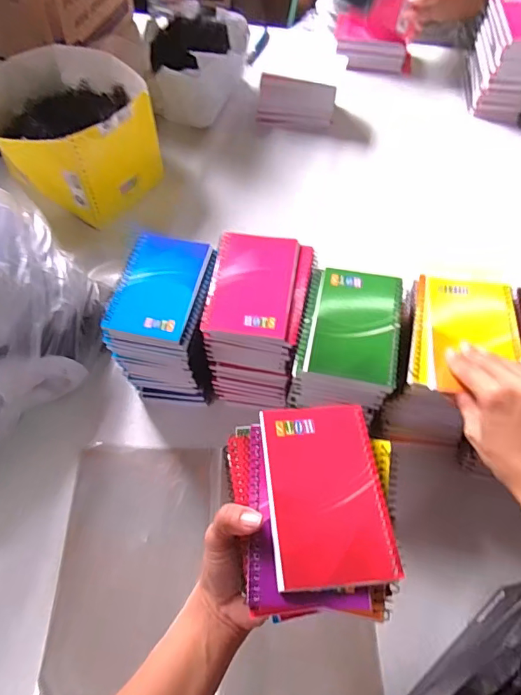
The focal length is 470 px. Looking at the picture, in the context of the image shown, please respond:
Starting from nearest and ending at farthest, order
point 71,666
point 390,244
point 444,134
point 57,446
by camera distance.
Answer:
point 71,666 < point 57,446 < point 390,244 < point 444,134

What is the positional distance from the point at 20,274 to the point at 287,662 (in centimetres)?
48.7

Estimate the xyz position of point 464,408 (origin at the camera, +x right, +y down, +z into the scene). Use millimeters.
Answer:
(175, 53, 411)

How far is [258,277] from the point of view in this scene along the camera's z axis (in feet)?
1.601

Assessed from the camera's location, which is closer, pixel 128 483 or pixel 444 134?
pixel 128 483

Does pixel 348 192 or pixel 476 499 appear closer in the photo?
pixel 476 499

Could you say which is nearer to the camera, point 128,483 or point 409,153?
point 128,483

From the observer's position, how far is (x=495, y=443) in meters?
0.362

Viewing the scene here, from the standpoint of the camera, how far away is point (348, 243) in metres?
0.758

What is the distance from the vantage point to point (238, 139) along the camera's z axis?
0.843m

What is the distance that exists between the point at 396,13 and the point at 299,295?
68.1cm

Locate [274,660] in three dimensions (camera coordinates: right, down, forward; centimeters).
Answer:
(1.4, 30.7, 43.8)

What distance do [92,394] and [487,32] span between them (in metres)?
0.858

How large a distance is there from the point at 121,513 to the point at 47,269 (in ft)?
0.957

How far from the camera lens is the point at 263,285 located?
483mm

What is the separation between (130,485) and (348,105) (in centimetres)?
73.7

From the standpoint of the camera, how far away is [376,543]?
318mm

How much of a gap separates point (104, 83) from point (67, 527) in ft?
2.124

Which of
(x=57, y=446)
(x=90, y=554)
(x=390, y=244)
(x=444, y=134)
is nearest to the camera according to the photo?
(x=90, y=554)

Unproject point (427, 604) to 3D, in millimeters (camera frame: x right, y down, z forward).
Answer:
(176, 271, 485)

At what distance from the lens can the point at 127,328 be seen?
1.513 ft

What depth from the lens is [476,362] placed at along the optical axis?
416 millimetres

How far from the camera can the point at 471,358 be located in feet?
1.396
